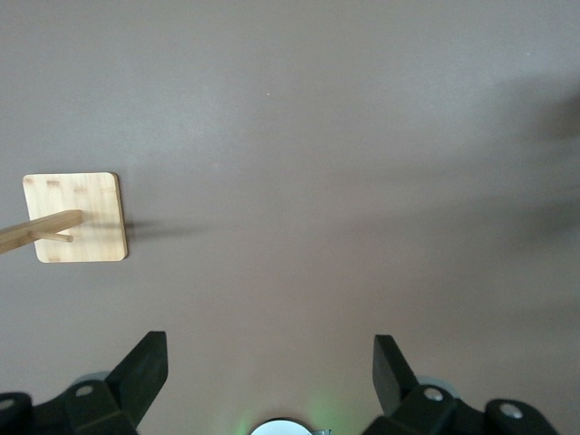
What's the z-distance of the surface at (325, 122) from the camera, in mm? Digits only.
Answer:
591
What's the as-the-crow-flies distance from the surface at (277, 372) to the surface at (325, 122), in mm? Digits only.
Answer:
483
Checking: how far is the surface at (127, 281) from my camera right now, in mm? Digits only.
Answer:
650
